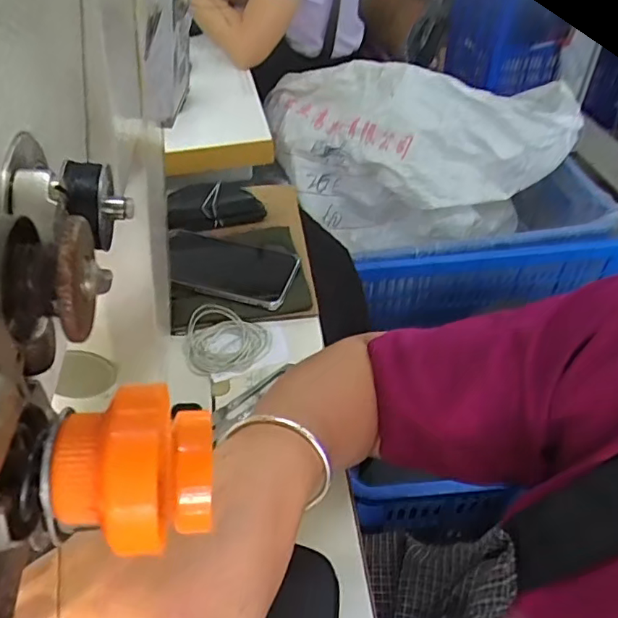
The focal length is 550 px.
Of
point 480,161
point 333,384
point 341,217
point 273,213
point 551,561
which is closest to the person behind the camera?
point 551,561

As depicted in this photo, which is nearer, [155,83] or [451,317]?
[155,83]

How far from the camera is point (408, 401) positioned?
368 millimetres

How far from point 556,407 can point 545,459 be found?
0.04 meters

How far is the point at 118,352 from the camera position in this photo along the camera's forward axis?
1.150 feet

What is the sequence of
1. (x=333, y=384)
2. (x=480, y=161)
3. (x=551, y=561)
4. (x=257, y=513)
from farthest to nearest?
1. (x=480, y=161)
2. (x=333, y=384)
3. (x=551, y=561)
4. (x=257, y=513)

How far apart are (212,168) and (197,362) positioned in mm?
422

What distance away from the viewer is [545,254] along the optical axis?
3.128 ft

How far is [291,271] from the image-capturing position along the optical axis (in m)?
0.60

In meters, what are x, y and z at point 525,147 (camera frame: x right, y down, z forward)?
(0.366, -0.273, 0.921)

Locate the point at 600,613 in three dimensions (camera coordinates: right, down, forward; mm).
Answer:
(130, 135, 243)

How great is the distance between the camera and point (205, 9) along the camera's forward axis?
1.07m

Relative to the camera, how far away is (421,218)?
112.1cm

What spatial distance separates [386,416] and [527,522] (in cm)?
12.7

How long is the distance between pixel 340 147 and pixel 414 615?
30.65 inches

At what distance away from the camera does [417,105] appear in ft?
3.07

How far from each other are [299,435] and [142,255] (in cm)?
13.6

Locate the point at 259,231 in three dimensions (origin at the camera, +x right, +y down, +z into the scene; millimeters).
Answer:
(-58, -90, 637)

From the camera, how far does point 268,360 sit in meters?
0.54

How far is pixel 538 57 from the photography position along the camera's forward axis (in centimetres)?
210.4

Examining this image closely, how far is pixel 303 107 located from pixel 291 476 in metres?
0.98

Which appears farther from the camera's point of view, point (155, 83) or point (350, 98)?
point (350, 98)

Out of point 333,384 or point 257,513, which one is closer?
point 257,513
